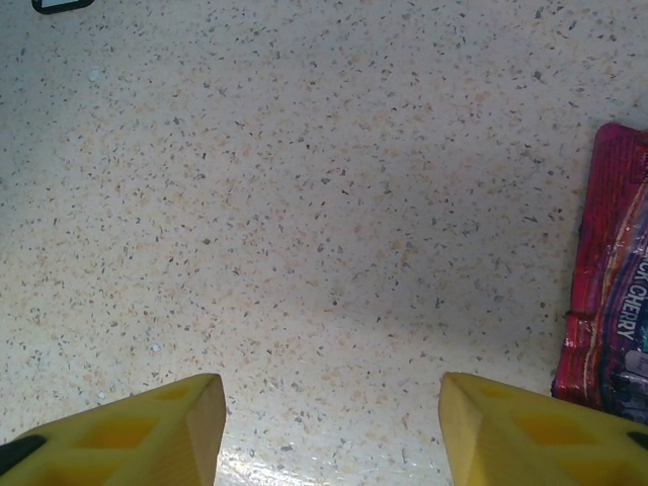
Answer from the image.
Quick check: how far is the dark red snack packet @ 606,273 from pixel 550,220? 32 mm
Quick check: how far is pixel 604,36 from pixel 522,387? 161 mm
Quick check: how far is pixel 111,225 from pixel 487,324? 207 mm
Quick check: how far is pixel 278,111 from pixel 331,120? 30 mm
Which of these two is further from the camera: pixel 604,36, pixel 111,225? pixel 111,225
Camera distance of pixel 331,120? 204 mm
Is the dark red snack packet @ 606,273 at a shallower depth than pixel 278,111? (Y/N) Y
